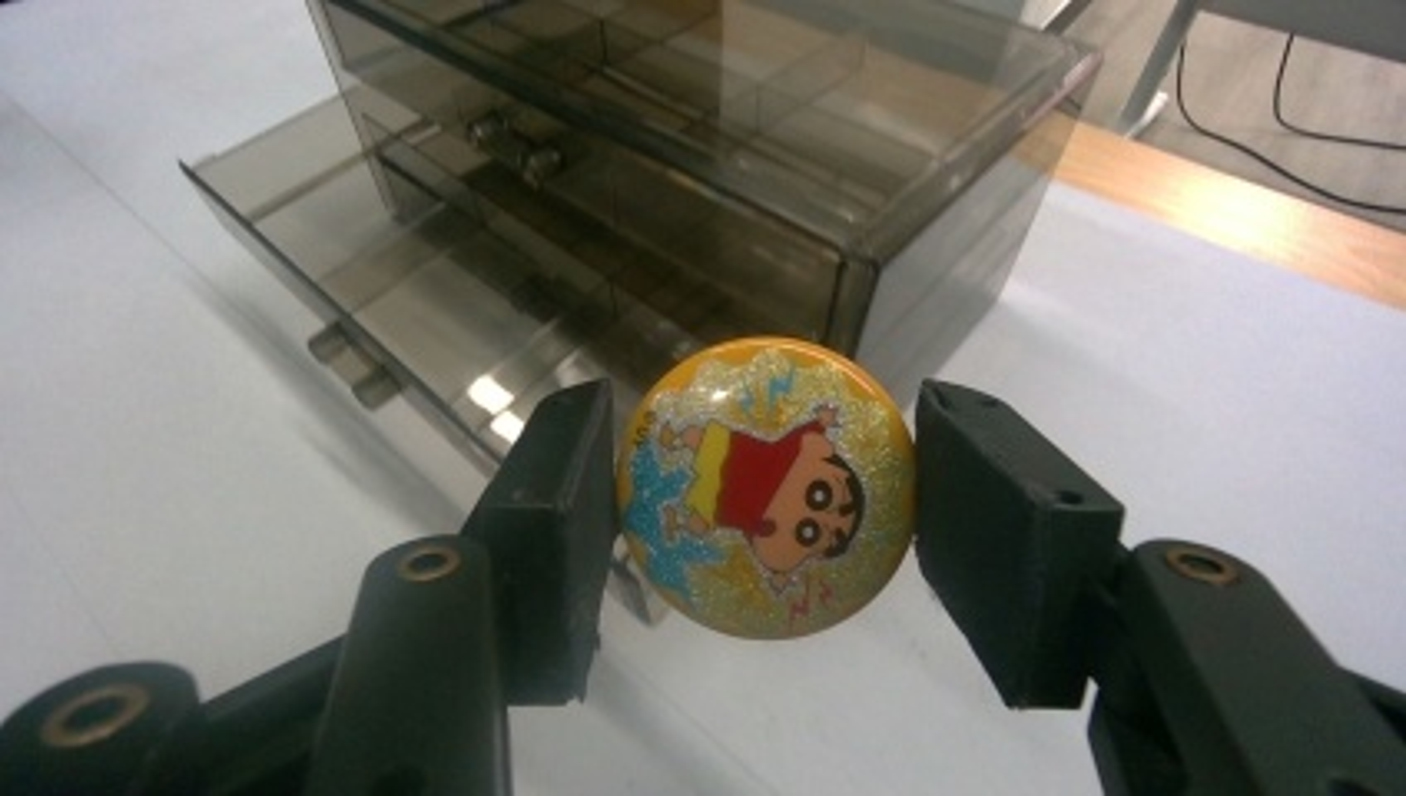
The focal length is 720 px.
Prompt: Planning a pinch grasp on the round badge @ [764, 479]: how wide is it?
Response: 0.037 m

